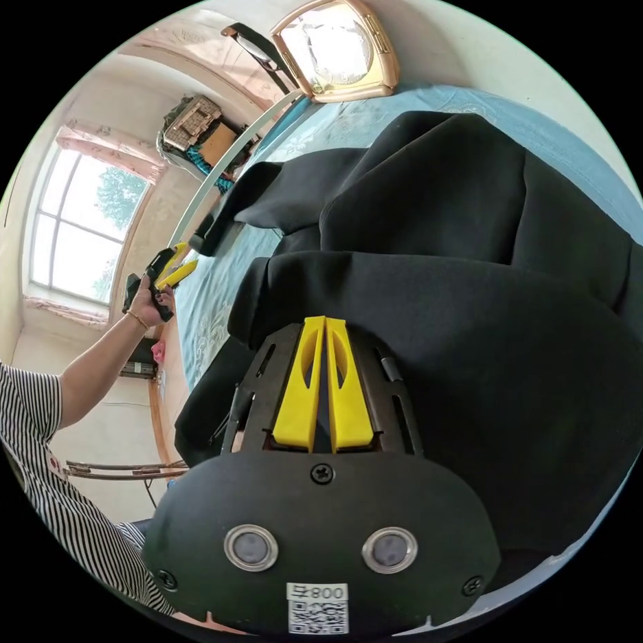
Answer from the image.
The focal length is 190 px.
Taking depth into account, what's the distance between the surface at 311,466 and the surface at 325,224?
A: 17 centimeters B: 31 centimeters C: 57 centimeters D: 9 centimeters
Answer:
A: 17 centimeters
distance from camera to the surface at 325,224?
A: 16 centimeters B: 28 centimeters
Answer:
A: 16 centimeters
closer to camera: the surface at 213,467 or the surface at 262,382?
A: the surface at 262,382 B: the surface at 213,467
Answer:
B: the surface at 213,467
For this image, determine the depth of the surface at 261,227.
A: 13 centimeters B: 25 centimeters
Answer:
B: 25 centimeters
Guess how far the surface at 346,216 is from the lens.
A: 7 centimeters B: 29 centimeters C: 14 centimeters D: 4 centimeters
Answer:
C: 14 centimeters
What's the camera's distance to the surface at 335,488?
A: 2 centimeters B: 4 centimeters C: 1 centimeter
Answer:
B: 4 centimeters
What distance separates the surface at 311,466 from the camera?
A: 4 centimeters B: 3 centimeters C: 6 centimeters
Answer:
A: 4 centimeters
